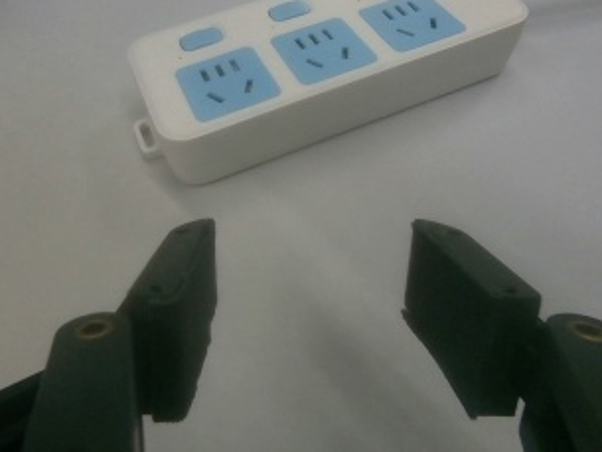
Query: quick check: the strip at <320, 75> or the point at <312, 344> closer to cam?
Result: the point at <312, 344>
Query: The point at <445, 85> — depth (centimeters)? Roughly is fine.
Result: about 20 cm
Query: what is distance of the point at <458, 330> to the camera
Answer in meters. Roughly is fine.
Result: about 0.08 m
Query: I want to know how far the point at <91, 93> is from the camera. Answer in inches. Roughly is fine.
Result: about 8 in
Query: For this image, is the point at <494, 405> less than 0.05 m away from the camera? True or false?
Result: false
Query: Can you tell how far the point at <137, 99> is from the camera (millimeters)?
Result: about 207 mm
